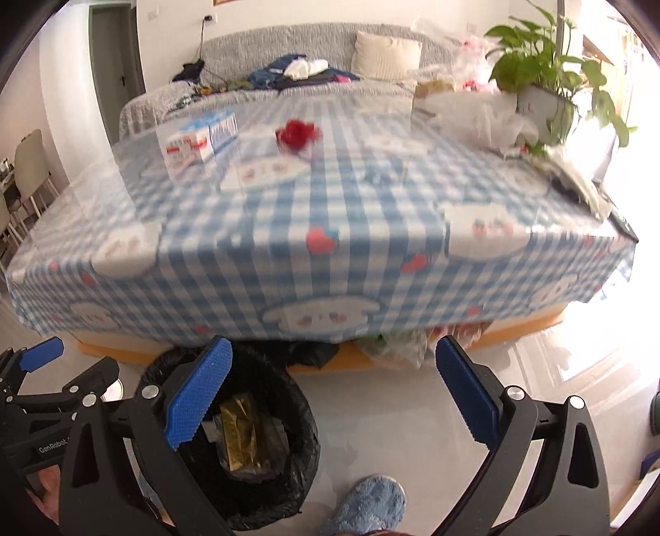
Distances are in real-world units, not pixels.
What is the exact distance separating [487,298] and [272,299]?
24.2cm

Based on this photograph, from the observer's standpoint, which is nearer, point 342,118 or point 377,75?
point 342,118

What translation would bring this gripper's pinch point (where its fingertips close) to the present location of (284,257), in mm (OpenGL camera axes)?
(-40, 45, -60)

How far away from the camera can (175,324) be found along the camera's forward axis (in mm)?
250

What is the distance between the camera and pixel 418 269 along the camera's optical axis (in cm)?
21.2

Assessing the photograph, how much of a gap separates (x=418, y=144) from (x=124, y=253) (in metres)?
0.381

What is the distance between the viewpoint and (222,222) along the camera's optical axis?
0.646 ft

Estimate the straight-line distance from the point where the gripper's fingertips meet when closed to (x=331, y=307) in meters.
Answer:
0.117

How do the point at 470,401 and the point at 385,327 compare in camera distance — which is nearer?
the point at 470,401

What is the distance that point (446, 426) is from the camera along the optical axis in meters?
0.472

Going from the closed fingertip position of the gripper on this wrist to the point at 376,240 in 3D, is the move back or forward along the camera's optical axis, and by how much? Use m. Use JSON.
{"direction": "forward", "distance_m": 0.059}

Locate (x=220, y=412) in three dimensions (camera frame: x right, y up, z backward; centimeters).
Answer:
(-23.6, -29.2, -41.5)

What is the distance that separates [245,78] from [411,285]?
5.460ft

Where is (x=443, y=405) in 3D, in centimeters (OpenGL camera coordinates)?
(25.7, -32.9, -51.0)

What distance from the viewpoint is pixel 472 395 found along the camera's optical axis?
71 mm

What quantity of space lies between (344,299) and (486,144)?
0.342m

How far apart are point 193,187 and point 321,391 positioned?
1.618 ft

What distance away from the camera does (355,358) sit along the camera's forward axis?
1.378 ft

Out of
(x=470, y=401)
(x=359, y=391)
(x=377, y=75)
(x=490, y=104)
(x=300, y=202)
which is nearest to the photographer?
(x=470, y=401)

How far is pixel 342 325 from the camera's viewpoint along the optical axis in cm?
27.3

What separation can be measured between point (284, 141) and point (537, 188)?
1.170 ft

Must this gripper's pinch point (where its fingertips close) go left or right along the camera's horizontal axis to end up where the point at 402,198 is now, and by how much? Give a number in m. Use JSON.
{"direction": "right", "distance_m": 0.059}

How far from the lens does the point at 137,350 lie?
1.278 feet

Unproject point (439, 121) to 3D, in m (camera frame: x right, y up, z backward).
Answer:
(0.188, 0.268, -0.381)

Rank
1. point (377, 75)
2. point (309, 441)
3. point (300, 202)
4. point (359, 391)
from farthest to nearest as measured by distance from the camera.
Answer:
point (377, 75) → point (359, 391) → point (309, 441) → point (300, 202)

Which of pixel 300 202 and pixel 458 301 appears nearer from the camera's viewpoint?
pixel 300 202

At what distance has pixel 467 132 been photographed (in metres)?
0.339
